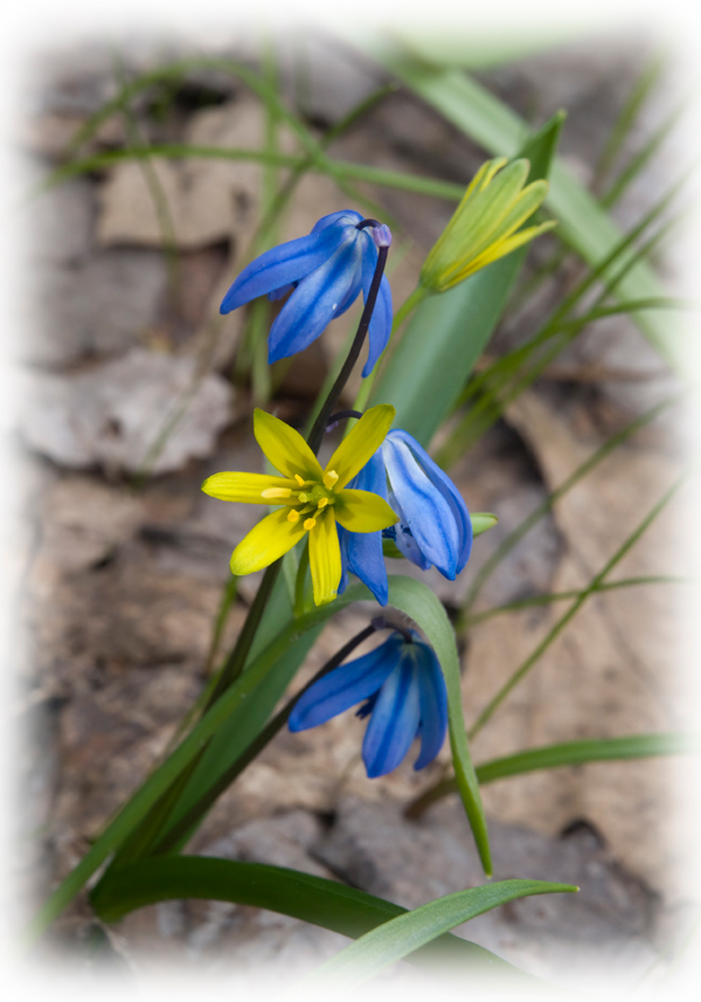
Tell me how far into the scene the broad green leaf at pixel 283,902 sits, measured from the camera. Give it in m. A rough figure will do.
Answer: 0.17 m
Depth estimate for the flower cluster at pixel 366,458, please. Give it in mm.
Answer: 140 mm
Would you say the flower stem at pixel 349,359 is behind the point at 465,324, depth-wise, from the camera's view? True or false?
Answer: False
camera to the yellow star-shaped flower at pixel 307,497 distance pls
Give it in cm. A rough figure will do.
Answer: 15 cm
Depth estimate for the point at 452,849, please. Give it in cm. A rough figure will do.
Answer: 23 cm
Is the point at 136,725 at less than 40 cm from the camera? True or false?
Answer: True
